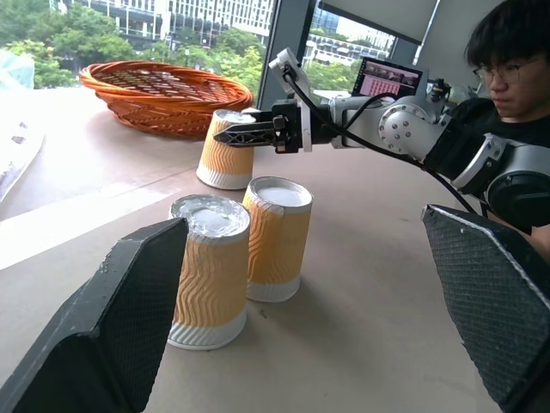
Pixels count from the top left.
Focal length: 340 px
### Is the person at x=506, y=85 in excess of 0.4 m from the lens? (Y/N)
Y.

